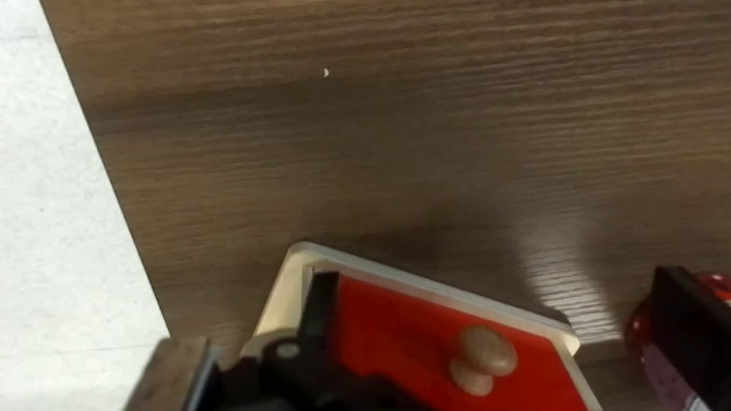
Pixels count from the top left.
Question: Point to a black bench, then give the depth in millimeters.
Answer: This image doesn't seem to have a black bench in it.

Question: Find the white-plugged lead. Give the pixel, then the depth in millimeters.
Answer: I don't see any white-plugged lead in this image.

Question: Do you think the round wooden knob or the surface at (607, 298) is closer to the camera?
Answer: Closer: the round wooden knob

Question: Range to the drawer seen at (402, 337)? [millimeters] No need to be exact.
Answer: Its depth is about 223 mm.

